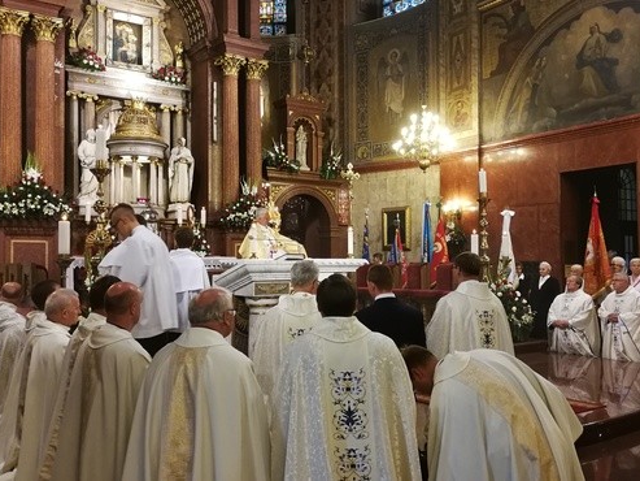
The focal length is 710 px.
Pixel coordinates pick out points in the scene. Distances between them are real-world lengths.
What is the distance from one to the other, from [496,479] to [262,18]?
19.2 m

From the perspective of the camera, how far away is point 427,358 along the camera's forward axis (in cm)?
386

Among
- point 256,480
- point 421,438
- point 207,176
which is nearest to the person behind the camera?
point 256,480

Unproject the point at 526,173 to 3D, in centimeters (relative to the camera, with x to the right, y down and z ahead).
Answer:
(468, -151, 1612)

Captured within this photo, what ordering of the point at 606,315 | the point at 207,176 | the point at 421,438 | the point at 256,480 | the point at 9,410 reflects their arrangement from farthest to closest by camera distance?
the point at 207,176, the point at 606,315, the point at 9,410, the point at 421,438, the point at 256,480

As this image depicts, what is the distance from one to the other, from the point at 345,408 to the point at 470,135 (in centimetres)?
1443

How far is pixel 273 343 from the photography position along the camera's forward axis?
19.4 feet

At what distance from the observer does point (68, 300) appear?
16.5 ft

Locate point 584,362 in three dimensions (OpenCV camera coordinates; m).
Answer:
(3.87, 1.78, 10.40)

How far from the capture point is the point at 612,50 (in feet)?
47.3

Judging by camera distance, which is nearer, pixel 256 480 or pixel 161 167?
pixel 256 480

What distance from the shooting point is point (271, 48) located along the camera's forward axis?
20417 mm

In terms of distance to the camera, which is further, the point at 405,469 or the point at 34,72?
the point at 34,72

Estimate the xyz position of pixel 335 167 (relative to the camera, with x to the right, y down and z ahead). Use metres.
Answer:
(0.42, -1.96, 19.09)

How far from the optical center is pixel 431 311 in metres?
10.8

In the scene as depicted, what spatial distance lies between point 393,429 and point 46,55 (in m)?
13.5

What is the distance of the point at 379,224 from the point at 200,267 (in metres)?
12.8

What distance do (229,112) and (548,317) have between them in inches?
373

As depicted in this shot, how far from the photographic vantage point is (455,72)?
17.8m

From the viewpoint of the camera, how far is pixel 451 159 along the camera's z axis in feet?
58.5

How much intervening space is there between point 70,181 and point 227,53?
483 centimetres

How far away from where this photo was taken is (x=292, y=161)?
18.6m

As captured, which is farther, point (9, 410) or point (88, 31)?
point (88, 31)
